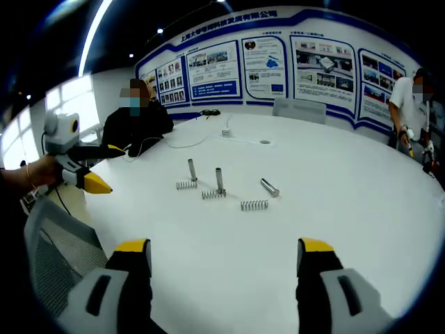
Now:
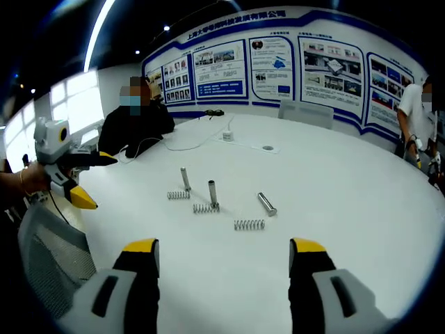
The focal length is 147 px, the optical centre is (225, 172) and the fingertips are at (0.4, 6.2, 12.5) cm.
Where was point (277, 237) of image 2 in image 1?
[280, 220]
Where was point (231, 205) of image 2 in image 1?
[237, 191]
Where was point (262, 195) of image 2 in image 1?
[264, 180]
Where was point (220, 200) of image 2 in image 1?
[226, 186]
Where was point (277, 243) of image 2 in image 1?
[281, 226]
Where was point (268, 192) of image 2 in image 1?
[269, 177]
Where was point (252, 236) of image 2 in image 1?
[257, 216]
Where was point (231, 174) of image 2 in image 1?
[233, 165]
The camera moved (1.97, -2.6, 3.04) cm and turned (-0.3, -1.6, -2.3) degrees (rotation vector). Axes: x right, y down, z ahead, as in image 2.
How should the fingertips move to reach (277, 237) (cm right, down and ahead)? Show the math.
Match in image 1: (280, 220)
Lens distortion: too large to triangulate
Depth by eye ≈ 21.3 cm
Right of the camera ≈ 8.5 cm
Down from the camera ≈ 10.8 cm
From the fingertips = (right, down, depth) − fingertips = (8.5, 10.8, 21.3) − (0.4, 6.2, 12.5) = (8.1, 4.6, 8.8) cm
Between the fingers? no
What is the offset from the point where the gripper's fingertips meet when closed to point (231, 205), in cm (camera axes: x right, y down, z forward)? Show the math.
Match in image 1: (237, 191)
Lens distortion: too large to triangulate
Depth by eye ≈ 28.6 cm
Right of the camera ≈ 1.3 cm
Down from the camera ≈ 6.7 cm
From the fingertips = (right, down, depth) − fingertips = (1.3, 6.7, 28.6) − (0.4, 6.2, 12.5) = (0.9, 0.5, 16.1) cm
Between the fingers? no
